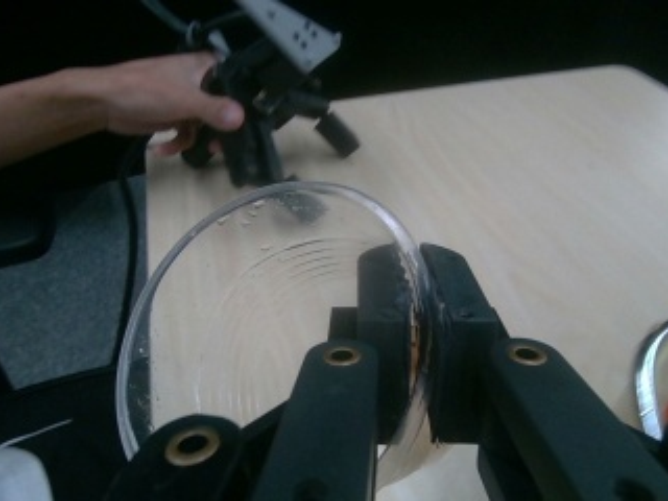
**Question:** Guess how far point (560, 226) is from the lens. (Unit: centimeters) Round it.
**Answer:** 35 cm

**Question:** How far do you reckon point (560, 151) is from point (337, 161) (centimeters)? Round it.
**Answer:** 22 cm

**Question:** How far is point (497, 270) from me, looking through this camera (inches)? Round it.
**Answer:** 13 in

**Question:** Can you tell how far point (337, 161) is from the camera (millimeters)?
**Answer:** 415 mm

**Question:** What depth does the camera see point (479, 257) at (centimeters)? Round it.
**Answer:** 33 cm

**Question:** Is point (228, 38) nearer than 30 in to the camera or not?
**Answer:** Yes

